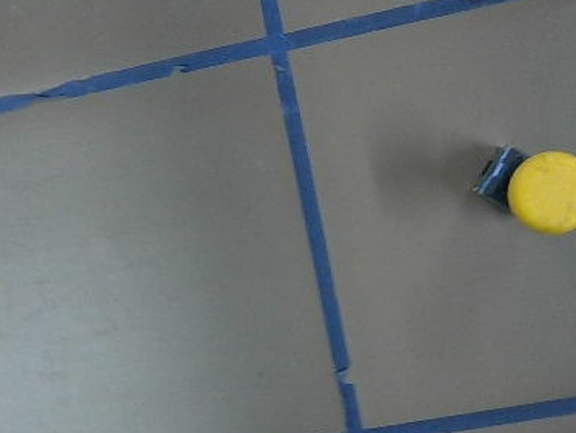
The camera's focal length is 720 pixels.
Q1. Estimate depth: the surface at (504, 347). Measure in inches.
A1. 16.8

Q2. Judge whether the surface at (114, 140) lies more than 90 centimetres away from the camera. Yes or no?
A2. No

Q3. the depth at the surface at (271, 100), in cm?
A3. 41.6

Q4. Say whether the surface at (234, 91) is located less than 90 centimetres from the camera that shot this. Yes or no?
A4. Yes

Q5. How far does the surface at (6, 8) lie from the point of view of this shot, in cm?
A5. 41.5

